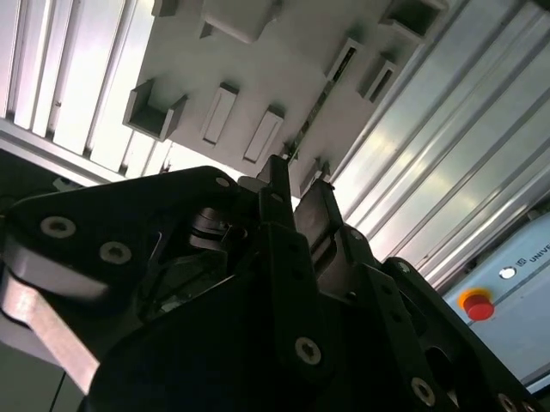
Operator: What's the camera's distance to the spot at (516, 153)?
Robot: 0.333 m
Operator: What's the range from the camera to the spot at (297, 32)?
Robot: 0.281 m
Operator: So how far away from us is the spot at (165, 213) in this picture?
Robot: 0.092 m
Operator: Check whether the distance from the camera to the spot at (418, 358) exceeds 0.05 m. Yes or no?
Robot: yes
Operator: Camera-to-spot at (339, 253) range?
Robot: 0.117 m
